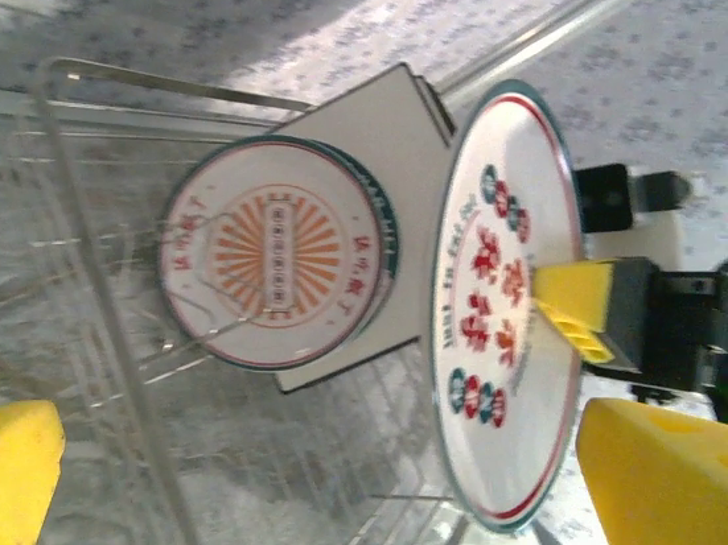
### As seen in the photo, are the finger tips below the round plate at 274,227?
Yes.

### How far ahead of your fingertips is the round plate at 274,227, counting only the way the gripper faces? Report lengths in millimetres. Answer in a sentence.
Only counting the approach direction, the round plate at 274,227 is forward of the fingertip plane by 302 mm.

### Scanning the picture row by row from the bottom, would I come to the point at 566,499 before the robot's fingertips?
Yes.

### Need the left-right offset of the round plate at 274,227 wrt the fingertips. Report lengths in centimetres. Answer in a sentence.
Laterally, the round plate at 274,227 lies away from the gripper tips by 3.4 cm left.

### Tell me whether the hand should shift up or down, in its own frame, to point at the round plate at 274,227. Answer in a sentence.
To aim directly at the round plate at 274,227, the end effector must shift, in its own frame, down.

